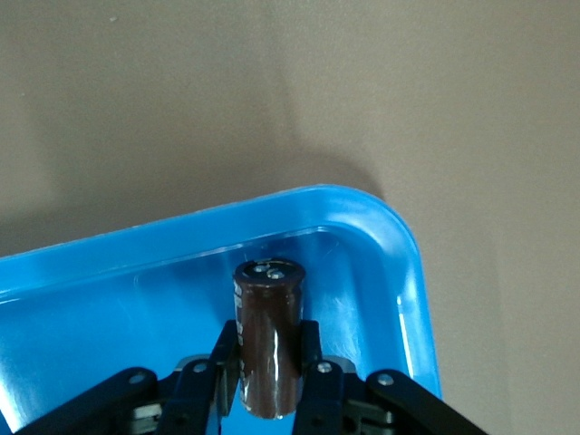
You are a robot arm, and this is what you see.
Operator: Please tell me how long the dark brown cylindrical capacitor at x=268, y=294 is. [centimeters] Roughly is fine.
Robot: 6 cm.
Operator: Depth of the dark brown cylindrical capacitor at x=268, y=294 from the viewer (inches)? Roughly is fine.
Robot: 5 in.
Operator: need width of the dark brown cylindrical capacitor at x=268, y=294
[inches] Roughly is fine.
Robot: 1 in.
